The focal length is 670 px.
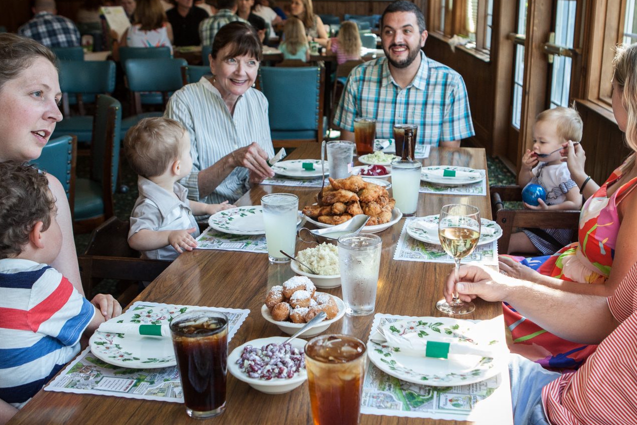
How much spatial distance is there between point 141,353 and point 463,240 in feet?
2.26

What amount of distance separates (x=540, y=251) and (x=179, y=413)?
1904mm

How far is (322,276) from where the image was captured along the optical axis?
147 centimetres

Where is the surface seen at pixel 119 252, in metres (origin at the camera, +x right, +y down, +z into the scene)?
(-0.59, 0.12, 2.05)

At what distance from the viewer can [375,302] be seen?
1.41 m

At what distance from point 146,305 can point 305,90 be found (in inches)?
132

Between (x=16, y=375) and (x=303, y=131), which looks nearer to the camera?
(x=16, y=375)

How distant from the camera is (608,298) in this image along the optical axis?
1481 mm

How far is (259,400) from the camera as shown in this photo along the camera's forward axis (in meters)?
1.08

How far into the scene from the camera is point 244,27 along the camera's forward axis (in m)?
2.87

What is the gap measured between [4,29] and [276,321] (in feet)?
15.3

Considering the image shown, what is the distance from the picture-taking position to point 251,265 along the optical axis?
1.68 metres

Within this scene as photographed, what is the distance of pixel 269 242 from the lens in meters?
1.67

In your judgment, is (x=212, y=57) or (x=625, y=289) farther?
(x=212, y=57)

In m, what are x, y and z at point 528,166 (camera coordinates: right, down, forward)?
(0.92, -0.20, 2.90)

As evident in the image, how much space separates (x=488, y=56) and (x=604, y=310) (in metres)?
5.45

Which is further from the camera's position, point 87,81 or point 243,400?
point 87,81

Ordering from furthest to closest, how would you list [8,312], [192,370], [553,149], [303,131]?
[303,131] → [553,149] → [8,312] → [192,370]

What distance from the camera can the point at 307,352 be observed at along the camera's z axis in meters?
0.96

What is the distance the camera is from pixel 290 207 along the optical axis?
1.61 meters

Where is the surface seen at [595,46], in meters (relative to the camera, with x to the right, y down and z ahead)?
(1.60, -0.96, 3.78)

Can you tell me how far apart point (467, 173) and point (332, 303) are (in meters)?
1.32

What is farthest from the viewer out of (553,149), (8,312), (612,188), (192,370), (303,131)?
(303,131)
